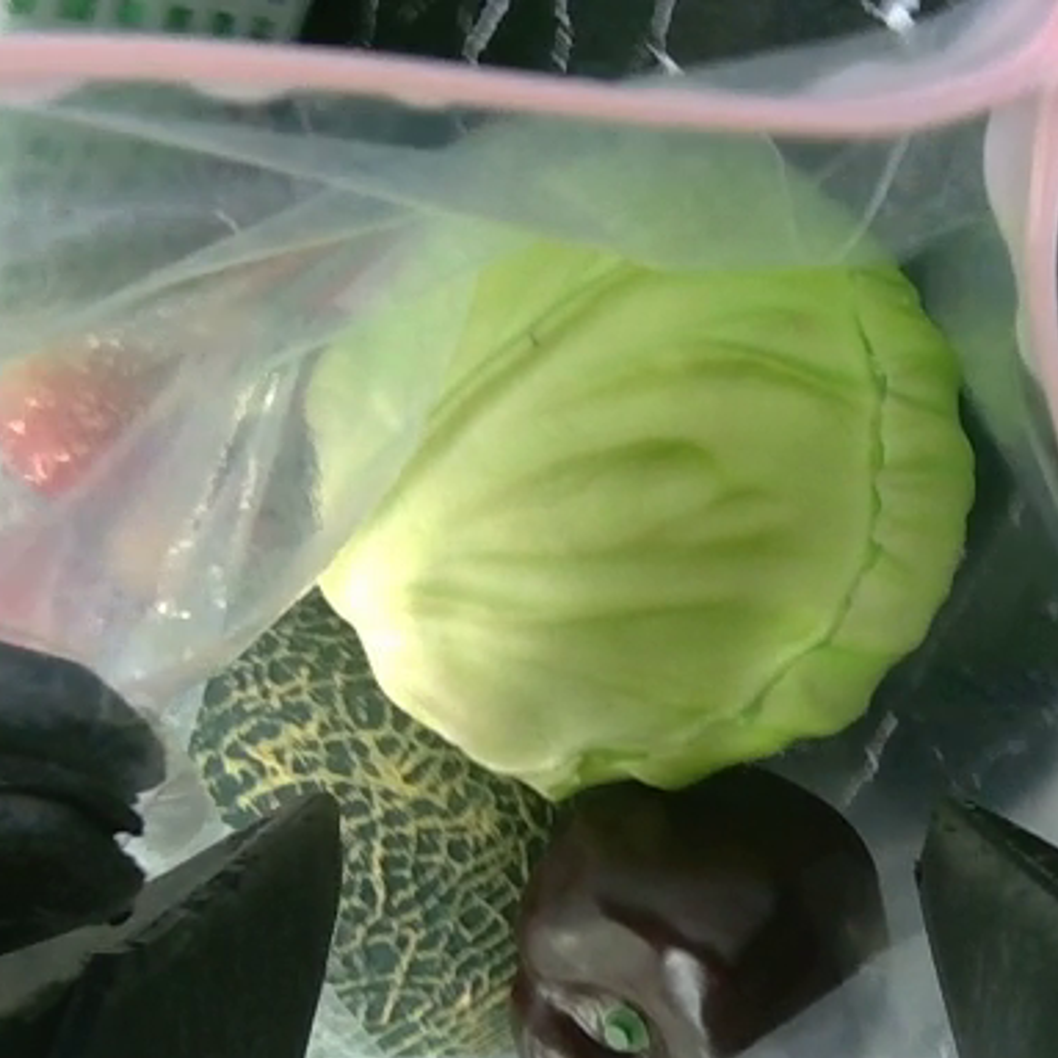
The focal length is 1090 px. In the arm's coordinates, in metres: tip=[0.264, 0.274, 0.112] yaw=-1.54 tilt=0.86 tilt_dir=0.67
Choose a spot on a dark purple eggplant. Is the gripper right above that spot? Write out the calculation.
Dark purple eggplant: at (691, 954)
Going straight down, the gripper lands at: (896, 681)
Error right in the picture ~ 0.003 m
Error up in the picture ~ -0.026 m
Picture right, in the arm's axes = (cos(yaw), sin(yaw)) = (cos(-1.54), sin(-1.54)) = (0.031, -1.000)
Picture up, in the arm's axes = (-sin(yaw), cos(yaw)) = (1.000, 0.031)
Move = error right * picture right + error up * picture up = 0.003 * (0.031, -1.000) + (-0.026) * (1.000, 0.031) = (-0.026, -0.004) m
New position = tip + move = (0.264, 0.274) + (-0.026, -0.004) = (0.238, 0.270) m
Length of the move = sqrt((-0.026)**2 + (-0.004)**2) = 0.026 m
Lined up (within 0.02 m)? 0.026 >= 0.02, so no
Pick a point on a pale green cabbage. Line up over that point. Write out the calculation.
Pale green cabbage: at (650, 512)
Going straight down, the gripper lands at: (896, 681)
Error right in the picture ~ -0.006 m
Error up in the picture ~ 0.040 m
Picture right, in the arm's axes = (cos(yaw), sin(yaw)) = (cos(-1.54), sin(-1.54)) = (0.031, -1.000)
Picture up, in the arm's axes = (-sin(yaw), cos(yaw)) = (1.000, 0.031)
Move = error right * picture right + error up * picture up = -0.006 * (0.031, -1.000) + 0.040 * (1.000, 0.031) = (0.040, 0.007) m
New position = tip + move = (0.264, 0.274) + (0.040, 0.007) = (0.304, 0.281) m
Length of the move = sqrt(0.040**2 + 0.007**2) = 0.041 m
Lined up before the move (within 0.02 m)? 0.041 >= 0.02, so no
